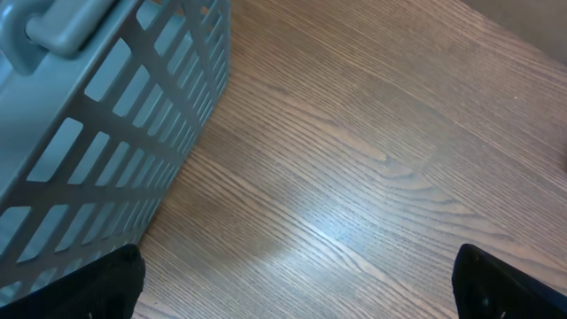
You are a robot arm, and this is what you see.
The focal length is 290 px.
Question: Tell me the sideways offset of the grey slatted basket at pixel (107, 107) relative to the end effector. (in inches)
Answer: 2.8 left

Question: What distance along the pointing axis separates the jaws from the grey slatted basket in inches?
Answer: 1.6

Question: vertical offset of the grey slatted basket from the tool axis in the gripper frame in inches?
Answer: 1.6 up

